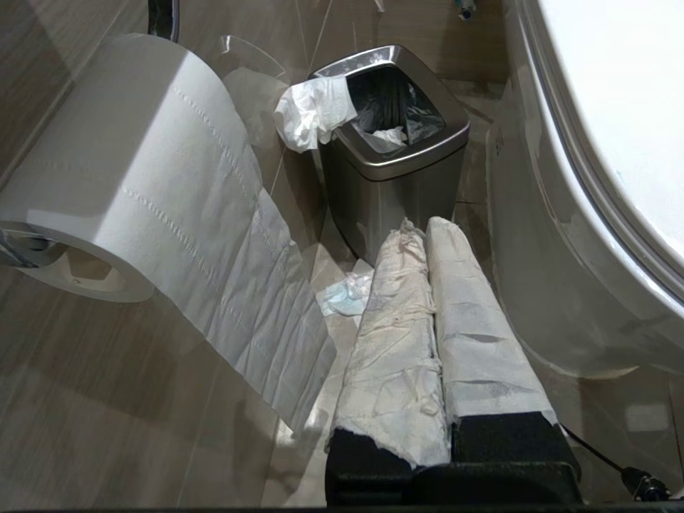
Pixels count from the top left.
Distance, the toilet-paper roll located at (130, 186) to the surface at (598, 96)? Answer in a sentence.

The estimated distance from the surface at (598, 96) to the toilet-paper roll located at (130, 186) is 38.5 centimetres.

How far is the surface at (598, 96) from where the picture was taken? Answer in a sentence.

The camera sees the surface at (598, 96) at a depth of 38.8 centimetres.

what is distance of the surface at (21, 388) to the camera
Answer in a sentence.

The distance from the camera to the surface at (21, 388) is 26.1 centimetres.

